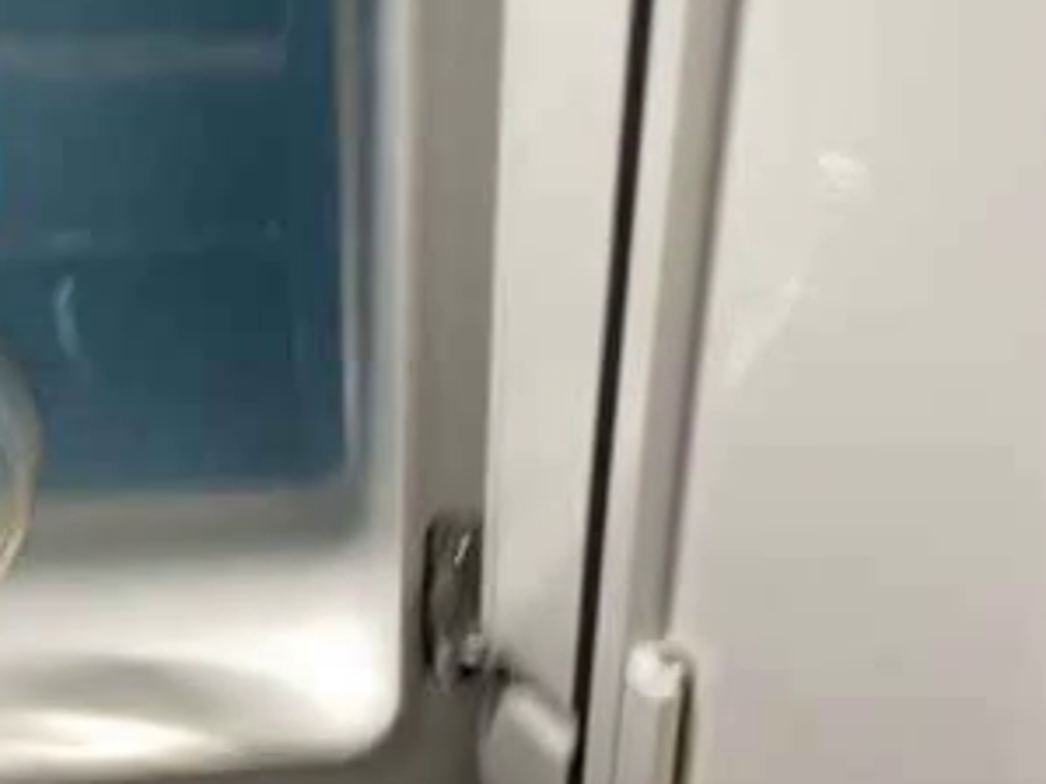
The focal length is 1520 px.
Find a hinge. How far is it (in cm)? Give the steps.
Location: (453, 635)
Edges: (445, 512), (459, 679)
Apparent size = √((459 - 445)² + (679 - 512)²) = 168 px
Actual size ≈ 3.0 cm
Distance from the camera = focal length · actual size / apparent size = 1520 · 3.0 / 168 = 27.1 cm
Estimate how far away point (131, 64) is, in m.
0.433
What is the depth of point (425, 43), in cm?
22.5
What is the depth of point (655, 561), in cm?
21.6
